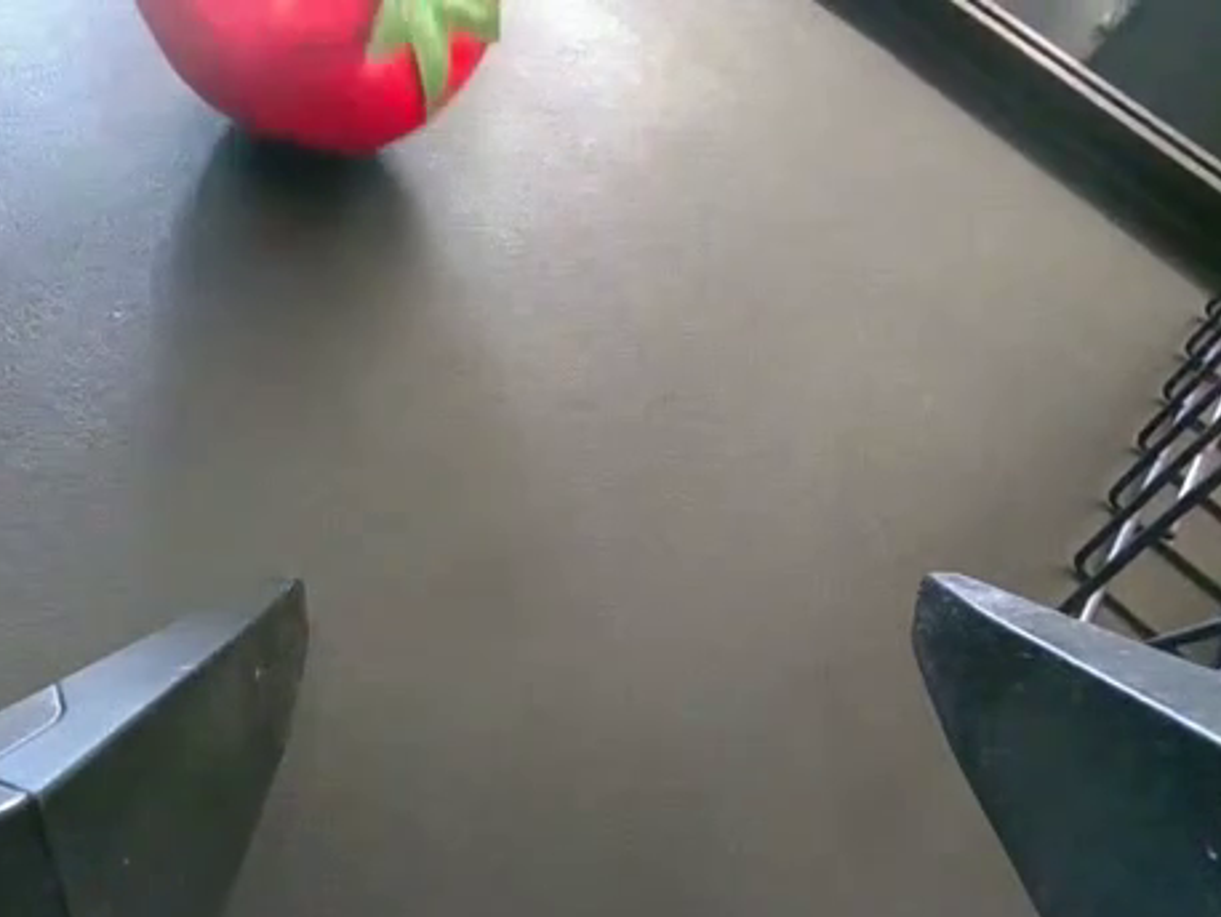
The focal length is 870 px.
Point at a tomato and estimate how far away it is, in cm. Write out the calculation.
Pixel: (331, 75)
Edge pixels: (182, 77), (470, 77)
Size in the image = 470 - 182 = 288 px
Actual size ~ 5.1 cm
Depth = focal length * actual size / size in the image = 870 * 5.1 / 288 = 15.4 cm
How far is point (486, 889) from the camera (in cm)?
11.4
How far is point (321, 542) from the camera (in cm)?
13.4
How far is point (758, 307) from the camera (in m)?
0.20
